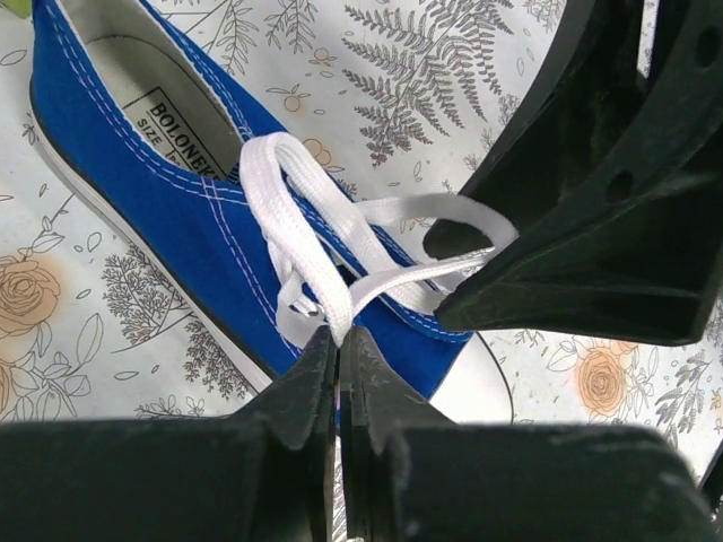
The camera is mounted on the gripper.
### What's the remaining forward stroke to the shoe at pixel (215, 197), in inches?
Something like 1.5 inches.

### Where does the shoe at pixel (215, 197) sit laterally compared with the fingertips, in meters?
That's 0.042 meters left.

